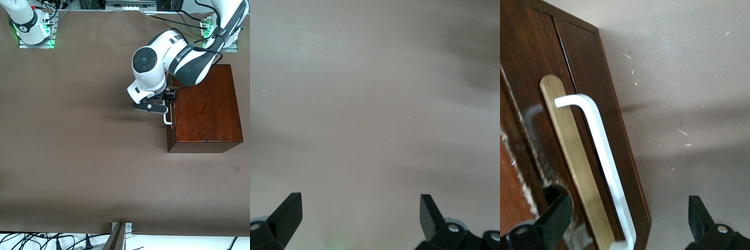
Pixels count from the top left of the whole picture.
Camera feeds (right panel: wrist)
Can you estimate how far point (504, 218) is from point (560, 108)? (in mm) -> roughly 93 millimetres
Compute the depth difference, point (560, 108) minus point (520, 74). (in mm) -> roughly 29 millimetres
What's nearer the camera in this picture, point (652, 11) or the drawer at (586, 112)? -> the drawer at (586, 112)
does point (680, 79) sit closer to the lens than point (622, 199) does -> nope
Estimate the real-world distance between point (520, 74) and the drawer at (586, 112). (in mm) -> roughly 55 millimetres
